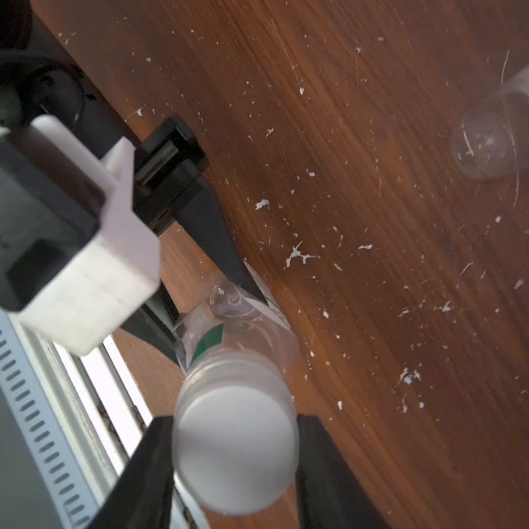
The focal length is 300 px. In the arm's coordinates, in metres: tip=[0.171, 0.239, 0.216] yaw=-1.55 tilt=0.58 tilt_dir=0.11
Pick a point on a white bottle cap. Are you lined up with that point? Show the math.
White bottle cap: at (236, 452)
Where the gripper would land: (224, 433)
Error right in the image ≈ 0.004 m
Error up in the image ≈ 0.000 m
Image right, in the arm's axes = (cos(yaw), sin(yaw)) = (cos(-1.55), sin(-1.55)) = (0.021, -1.000)
Image up, in the arm's axes = (-sin(yaw), cos(yaw)) = (1.000, 0.021)
Move = error right × image right + error up × image up = 0.004 × (0.021, -1.000) + 0.000 × (1.000, 0.021) = (0.000, -0.004) m
Target = tip + move = (0.171, 0.239) + (0.000, -0.004) = (0.171, 0.235) m
Length of the move = √(0.000² + (-0.004)²) = 0.004 m
Lined up (within 0.02 m)? 0.004 < 0.02, so yes
